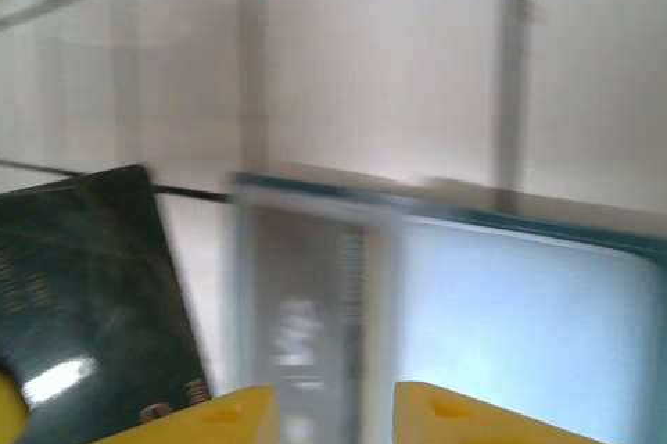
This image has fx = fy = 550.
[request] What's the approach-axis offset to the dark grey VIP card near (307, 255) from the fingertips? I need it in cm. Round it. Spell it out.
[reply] eight centimetres
